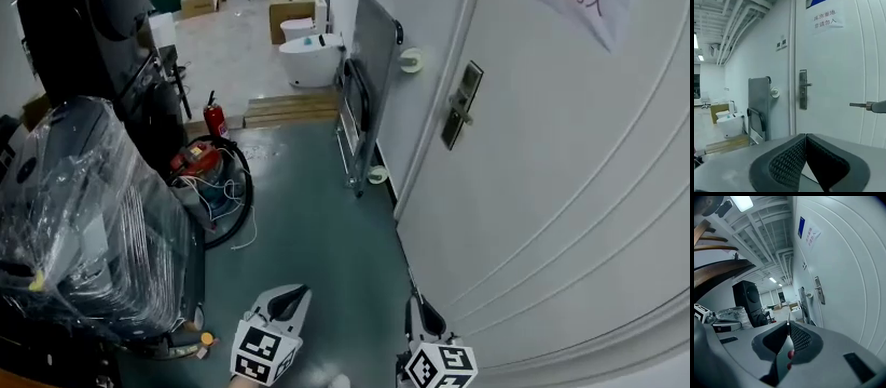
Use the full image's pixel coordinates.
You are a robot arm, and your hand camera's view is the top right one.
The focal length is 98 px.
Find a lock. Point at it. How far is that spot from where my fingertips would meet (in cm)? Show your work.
Where the fingertips would meet: at (810, 131), depth ≈ 11.0 cm
Lock: at (803, 89), depth ≈ 82.8 cm
Ahead = object depth − fingertip depth = 82.8 − 11.0 = 71.8 cm
Right of the fingertips ≈ -1.5 cm
Down from the fingertips ≈ -2.2 cm
Distance = √(ahead² + right² + down²) = √(71.8² + (-1.5)² + (-2.2)²) = 71.8 cm
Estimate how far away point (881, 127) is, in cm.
46.5
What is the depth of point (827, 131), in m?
0.70
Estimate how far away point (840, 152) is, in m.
0.07
